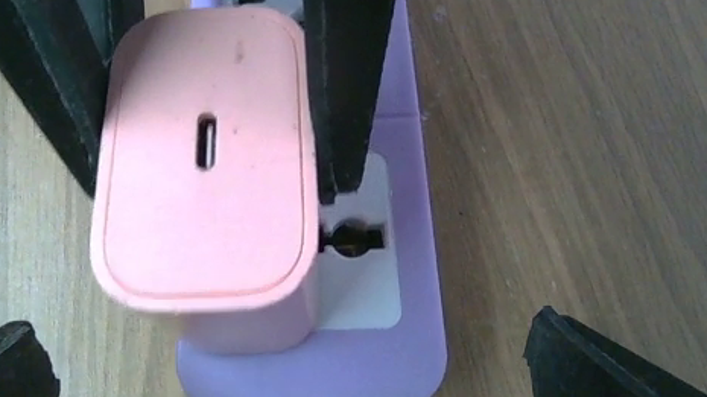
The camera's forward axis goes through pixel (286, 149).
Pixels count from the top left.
Q: Give the vector from the gripper fingertips to the purple power strip in inches, in the camera frame with x right, y down, z forward.
A: (0.4, 0.2, 0.4)
Q: Give me the position of the pink plug, taking the gripper's closed fingertip point as the reference, in inches along the camera axes (x right, y down, z forward).
A: (-0.4, -1.0, -1.0)
